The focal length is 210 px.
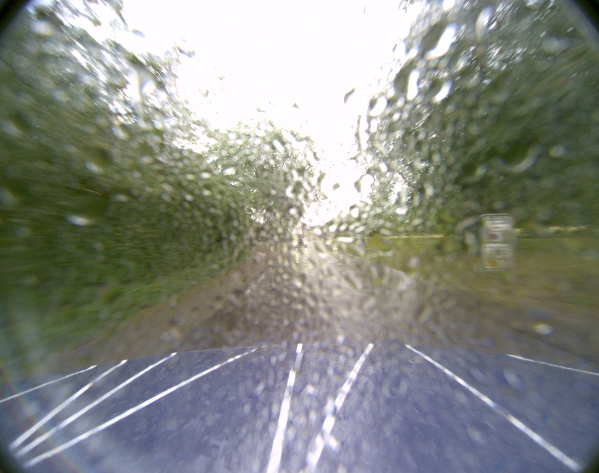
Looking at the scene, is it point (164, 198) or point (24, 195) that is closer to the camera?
point (24, 195)

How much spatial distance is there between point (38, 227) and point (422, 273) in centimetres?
1112

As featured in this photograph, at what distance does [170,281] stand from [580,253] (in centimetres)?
1466

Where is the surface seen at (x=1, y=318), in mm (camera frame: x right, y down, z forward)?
(-3762, 1000, 2649)

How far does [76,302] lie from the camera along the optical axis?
335 centimetres

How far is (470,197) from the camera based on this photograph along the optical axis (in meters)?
9.00

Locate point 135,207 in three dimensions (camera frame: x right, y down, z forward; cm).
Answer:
(-356, -68, 454)

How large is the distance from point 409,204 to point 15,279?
14968 millimetres

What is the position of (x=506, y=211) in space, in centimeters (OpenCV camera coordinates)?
(736, -97, 753)

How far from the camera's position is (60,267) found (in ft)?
10.6

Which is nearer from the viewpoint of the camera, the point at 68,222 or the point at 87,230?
the point at 68,222

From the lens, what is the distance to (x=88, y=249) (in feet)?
11.8

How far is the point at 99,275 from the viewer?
3.83 meters

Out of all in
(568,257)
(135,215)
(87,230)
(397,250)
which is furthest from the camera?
(397,250)

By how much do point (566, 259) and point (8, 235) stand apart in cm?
1329

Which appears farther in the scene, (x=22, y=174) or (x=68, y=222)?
(x=68, y=222)

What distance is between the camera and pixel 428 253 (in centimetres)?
1224

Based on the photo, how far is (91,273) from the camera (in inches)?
142

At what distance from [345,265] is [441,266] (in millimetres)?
4549

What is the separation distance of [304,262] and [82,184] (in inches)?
469

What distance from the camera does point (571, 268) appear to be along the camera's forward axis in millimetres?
5939

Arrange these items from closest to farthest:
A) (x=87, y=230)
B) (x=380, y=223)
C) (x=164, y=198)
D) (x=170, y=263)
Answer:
(x=87, y=230), (x=164, y=198), (x=170, y=263), (x=380, y=223)

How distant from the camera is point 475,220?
8.07m
